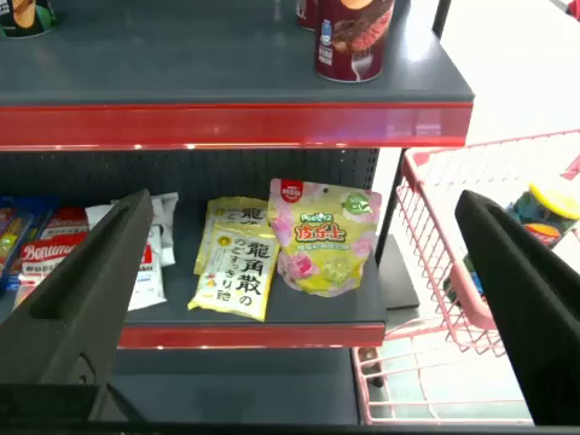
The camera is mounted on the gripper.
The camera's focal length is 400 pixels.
As far as I can tell, point 307,260 is 653 mm from the camera.
In this image, the depth of point 289,393 is roughly 956 mm.
Point 341,361 sits 1008 mm from the camera.
Relative to the camera, point 383,280 sits at a depth of 1310 mm.
The distance from point 289,393 to point 322,261 is 468 mm.
